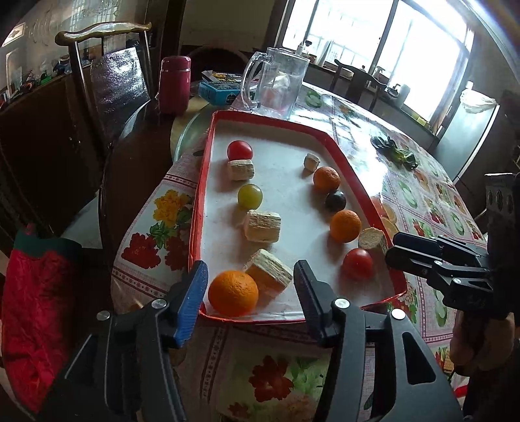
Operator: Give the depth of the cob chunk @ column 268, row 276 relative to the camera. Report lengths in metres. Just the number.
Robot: 0.140
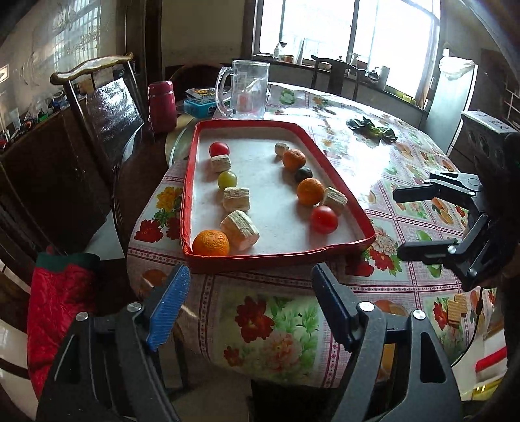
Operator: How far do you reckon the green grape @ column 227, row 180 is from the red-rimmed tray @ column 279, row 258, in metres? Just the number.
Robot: 0.126
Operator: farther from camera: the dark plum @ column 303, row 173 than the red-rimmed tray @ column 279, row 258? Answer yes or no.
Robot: Yes.
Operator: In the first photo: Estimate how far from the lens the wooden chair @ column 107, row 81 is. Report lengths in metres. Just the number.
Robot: 0.363
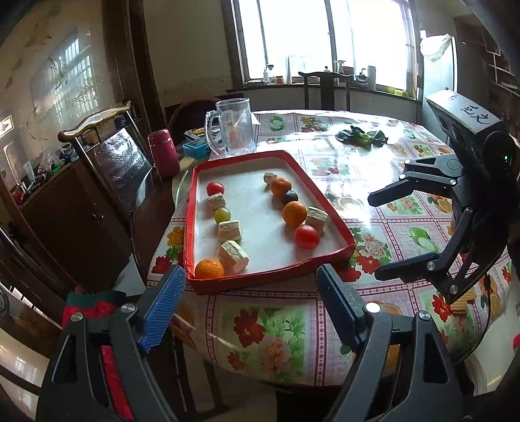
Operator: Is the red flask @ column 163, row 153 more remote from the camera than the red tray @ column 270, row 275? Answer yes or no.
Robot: Yes.
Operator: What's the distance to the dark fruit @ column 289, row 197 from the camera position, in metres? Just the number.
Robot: 0.314
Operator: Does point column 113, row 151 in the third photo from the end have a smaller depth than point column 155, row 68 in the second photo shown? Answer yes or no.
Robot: Yes.
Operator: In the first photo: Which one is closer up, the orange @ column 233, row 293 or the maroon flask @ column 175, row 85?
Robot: orange
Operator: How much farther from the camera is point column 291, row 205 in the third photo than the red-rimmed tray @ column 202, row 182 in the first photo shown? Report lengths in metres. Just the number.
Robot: 0.097
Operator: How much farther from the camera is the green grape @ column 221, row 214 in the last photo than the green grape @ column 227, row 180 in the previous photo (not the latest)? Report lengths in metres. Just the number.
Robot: 0.049
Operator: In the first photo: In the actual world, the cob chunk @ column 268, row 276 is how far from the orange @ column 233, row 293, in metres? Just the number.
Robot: 0.031
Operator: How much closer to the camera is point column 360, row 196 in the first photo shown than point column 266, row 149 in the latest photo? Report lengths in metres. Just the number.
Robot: 0.281
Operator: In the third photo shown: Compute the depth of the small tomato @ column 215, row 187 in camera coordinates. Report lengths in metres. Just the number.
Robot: 0.353
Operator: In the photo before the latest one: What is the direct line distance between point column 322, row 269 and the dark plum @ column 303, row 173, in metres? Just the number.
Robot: 0.195
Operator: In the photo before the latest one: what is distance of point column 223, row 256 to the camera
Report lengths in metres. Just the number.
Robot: 0.176
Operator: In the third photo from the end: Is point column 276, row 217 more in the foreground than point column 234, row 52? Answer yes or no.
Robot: Yes.
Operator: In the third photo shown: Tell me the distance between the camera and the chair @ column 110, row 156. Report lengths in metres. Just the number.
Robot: 0.569
